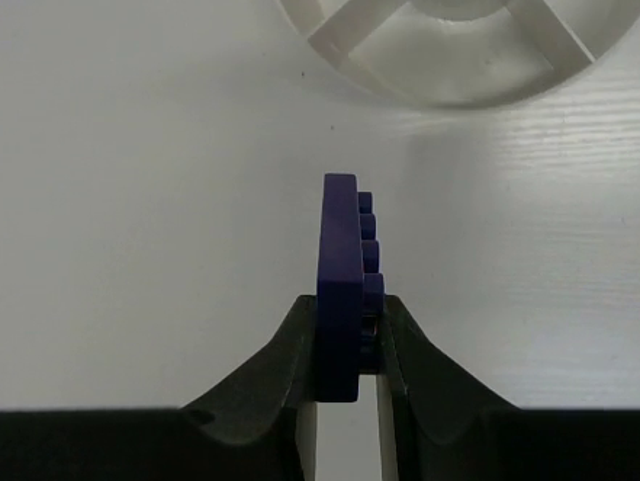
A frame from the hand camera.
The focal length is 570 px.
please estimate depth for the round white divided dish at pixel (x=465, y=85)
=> 27.8 centimetres
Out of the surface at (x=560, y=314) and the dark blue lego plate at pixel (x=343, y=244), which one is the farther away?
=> The surface at (x=560, y=314)
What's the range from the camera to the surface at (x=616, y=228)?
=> 28.0 centimetres
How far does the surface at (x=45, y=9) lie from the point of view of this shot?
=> 33.3 centimetres
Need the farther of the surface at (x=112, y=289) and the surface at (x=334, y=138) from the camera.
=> The surface at (x=112, y=289)
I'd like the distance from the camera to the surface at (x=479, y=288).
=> 30.5 centimetres
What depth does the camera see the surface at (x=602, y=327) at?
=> 29.3 centimetres
